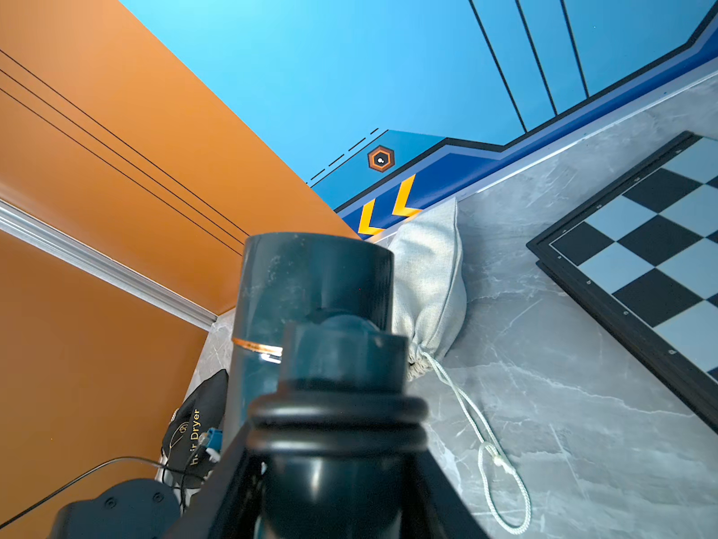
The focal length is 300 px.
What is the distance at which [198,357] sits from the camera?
88.6 centimetres

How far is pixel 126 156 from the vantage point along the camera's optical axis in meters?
0.51

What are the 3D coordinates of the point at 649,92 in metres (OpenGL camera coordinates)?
(0.348, 0.200, -0.400)

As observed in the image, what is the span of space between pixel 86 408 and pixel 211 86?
0.74m

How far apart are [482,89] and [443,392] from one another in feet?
1.21

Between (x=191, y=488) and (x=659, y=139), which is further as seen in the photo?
(x=191, y=488)

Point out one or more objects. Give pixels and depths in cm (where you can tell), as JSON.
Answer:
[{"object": "stuffed pale drawstring pouch", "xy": [429, 279], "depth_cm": 37.4}, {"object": "dark teal plastic hair dryer", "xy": [312, 289]}]

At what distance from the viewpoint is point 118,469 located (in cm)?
66.5

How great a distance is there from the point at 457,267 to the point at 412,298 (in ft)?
0.21

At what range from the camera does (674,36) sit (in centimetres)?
37.7

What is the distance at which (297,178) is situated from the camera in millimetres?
537

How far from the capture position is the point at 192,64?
0.40m

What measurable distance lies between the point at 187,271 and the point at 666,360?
86.6 cm

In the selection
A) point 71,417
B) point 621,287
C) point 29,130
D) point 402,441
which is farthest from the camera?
point 71,417

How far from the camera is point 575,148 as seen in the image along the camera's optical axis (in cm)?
41.9

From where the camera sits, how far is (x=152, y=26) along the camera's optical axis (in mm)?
365

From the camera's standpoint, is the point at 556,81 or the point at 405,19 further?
the point at 556,81

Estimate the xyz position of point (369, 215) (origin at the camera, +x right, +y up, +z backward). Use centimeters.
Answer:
(1.8, 9.9, -59.6)
